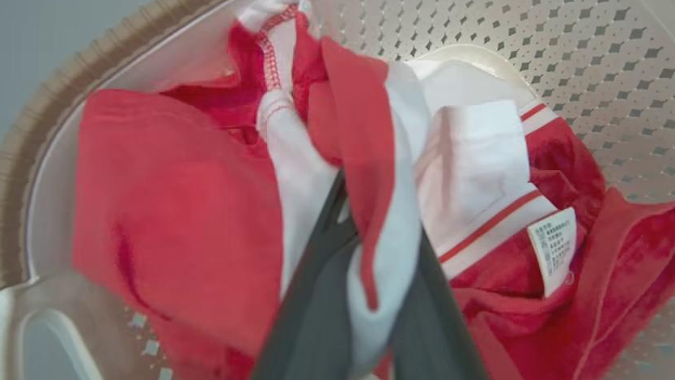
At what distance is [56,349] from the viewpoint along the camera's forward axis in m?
0.297

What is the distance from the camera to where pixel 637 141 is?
0.739ft

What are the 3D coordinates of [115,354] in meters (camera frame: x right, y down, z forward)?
(-0.077, 0.057, 0.146)

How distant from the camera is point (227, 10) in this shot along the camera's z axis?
0.450ft

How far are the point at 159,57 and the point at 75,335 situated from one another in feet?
0.317

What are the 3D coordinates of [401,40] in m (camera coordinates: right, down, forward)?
(0.039, -0.091, 0.234)

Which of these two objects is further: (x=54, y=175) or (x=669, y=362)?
(x=669, y=362)

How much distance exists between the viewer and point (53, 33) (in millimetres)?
308

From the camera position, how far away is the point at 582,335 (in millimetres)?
166

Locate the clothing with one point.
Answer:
(163, 213)

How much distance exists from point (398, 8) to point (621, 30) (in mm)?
121

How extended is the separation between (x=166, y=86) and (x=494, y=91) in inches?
8.57

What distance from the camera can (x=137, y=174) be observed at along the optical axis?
0.128 meters

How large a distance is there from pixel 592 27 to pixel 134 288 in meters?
0.252

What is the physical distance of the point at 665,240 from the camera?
17.9 cm

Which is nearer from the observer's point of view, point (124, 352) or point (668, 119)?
point (124, 352)

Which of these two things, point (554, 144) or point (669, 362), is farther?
point (554, 144)

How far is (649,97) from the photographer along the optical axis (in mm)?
204
